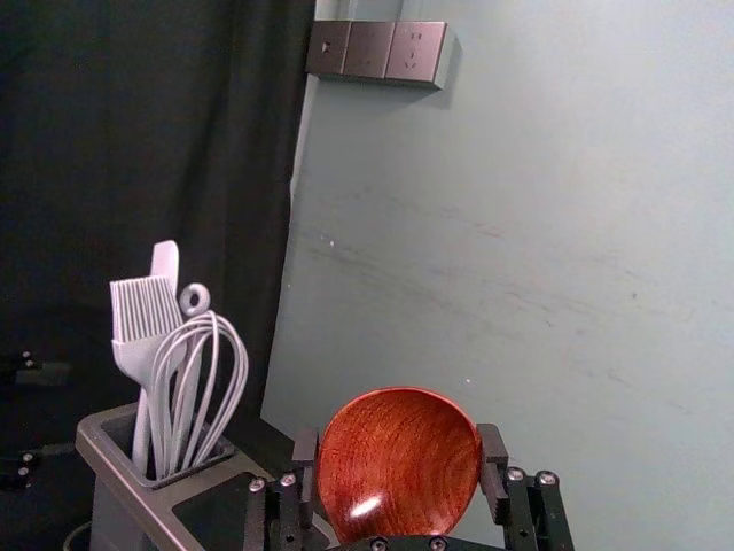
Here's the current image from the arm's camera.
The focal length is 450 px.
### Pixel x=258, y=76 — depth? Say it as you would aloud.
seventy-nine centimetres

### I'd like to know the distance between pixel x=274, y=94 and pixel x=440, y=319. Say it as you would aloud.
fifty centimetres

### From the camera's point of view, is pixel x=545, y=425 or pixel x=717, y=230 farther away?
pixel x=545, y=425

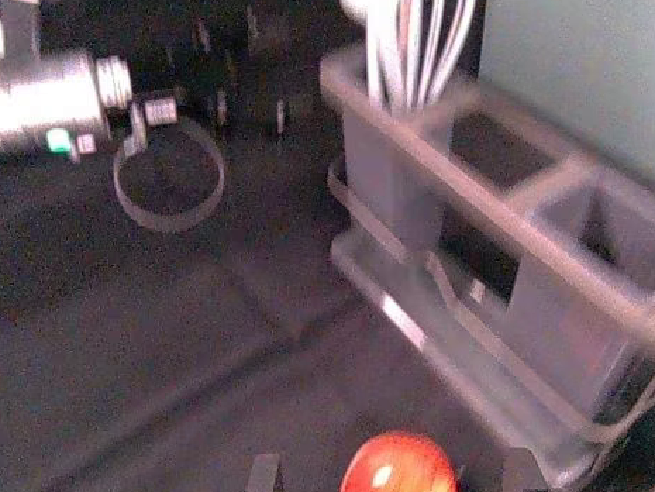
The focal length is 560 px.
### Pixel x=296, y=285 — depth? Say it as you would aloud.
forty-three centimetres

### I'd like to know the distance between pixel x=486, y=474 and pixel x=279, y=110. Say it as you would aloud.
twenty-nine centimetres

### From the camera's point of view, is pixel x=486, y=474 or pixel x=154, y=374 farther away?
pixel x=154, y=374

